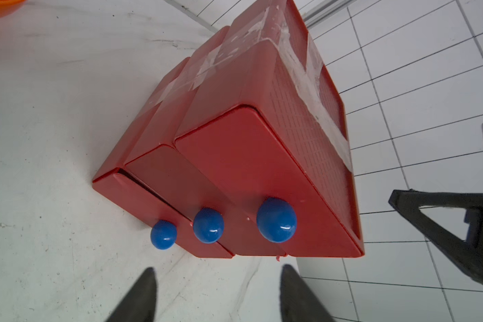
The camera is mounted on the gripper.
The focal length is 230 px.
Query: Width across the top knob, please. I need it in centimetres.
Result: Roughly 2.9 centimetres.
Query: What's the distance from my viewpoint to the top knob in centimetres?
Result: 16.9 centimetres, roughly.
